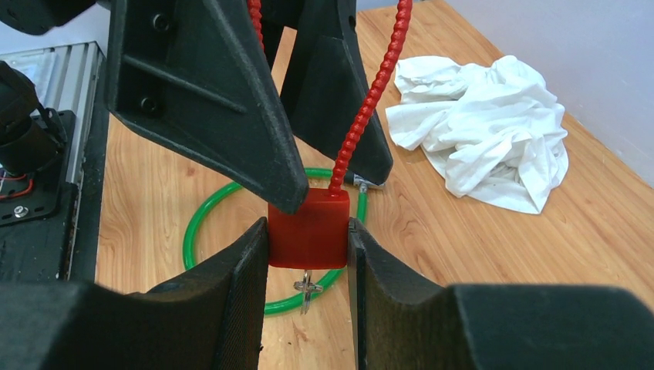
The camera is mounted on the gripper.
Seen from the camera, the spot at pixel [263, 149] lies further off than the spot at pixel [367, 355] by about 22mm.
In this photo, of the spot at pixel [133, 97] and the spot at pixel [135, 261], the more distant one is the spot at pixel [135, 261].
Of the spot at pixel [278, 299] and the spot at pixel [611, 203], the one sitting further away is the spot at pixel [611, 203].
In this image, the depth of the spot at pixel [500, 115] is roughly 407mm.
